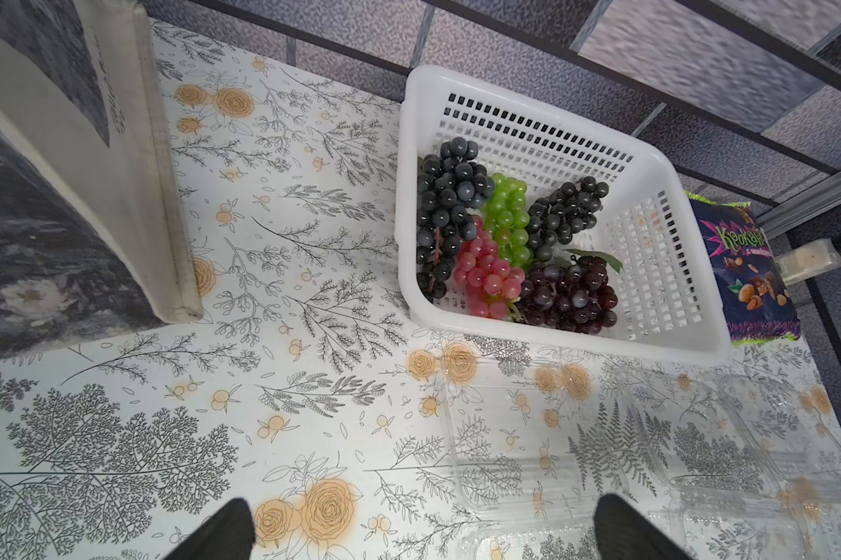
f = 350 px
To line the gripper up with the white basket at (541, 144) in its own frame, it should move 15 cm right and 6 cm up.
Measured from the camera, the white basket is 42 cm away.
